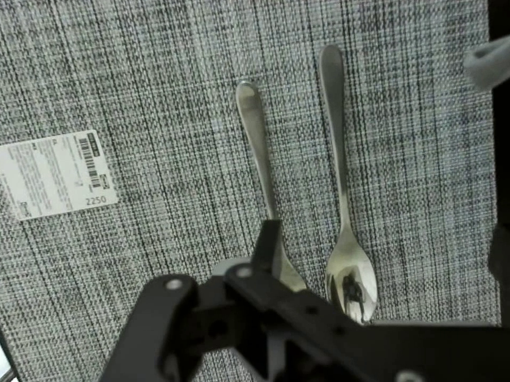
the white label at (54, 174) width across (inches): 2.4
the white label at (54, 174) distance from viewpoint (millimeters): 225
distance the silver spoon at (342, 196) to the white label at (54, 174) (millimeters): 168
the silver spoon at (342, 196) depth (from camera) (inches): 9.4
